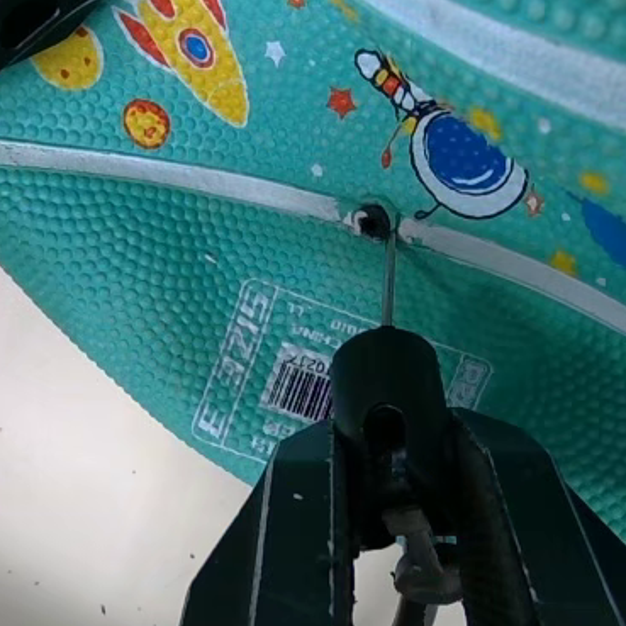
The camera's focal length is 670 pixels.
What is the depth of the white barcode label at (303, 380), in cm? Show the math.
Real span ≈ 1.3 cm
Edge pixels: (293, 415), (312, 351)
Apparent span = √((312 - 293)² + (415 - 351)²) = 67 px
Depth = focal length × real span / apparent span = 670 × 1.3 / 67 = 13.0 cm
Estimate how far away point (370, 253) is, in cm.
11.8
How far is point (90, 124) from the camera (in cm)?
11.5
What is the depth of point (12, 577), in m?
0.22
